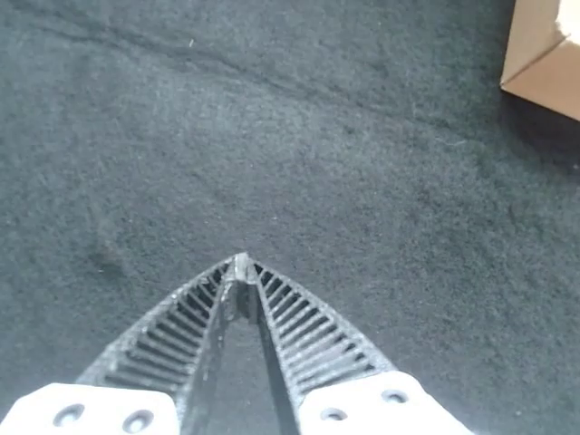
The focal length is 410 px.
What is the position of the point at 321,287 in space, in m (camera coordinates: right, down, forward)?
(0.015, 0.030, 0.161)

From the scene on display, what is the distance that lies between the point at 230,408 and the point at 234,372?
0.011 m

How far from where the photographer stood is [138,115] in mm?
168

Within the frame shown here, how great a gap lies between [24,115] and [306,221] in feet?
0.390

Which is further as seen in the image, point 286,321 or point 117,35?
point 117,35

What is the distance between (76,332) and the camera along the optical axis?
0.143 m

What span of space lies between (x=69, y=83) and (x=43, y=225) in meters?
0.059

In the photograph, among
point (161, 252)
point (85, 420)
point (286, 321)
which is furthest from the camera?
point (161, 252)

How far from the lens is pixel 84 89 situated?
0.168 meters

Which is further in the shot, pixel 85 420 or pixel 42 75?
pixel 42 75

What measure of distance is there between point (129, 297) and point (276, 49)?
12.3 centimetres

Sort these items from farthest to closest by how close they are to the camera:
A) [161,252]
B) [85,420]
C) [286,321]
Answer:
[161,252] > [286,321] > [85,420]

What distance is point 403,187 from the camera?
180 millimetres

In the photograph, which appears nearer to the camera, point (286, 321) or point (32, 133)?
point (286, 321)

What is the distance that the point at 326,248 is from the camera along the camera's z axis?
0.165m

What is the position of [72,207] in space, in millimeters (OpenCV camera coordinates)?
(-79, -1, 155)

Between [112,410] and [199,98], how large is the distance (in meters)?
0.132

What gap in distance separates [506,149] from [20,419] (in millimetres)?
207

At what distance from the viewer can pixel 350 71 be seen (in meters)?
0.191

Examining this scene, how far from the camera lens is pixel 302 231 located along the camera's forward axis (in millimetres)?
165

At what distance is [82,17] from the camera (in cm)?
17.7

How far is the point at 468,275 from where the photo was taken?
17.5cm

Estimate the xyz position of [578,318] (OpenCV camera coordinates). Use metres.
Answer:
(0.129, 0.047, 0.179)
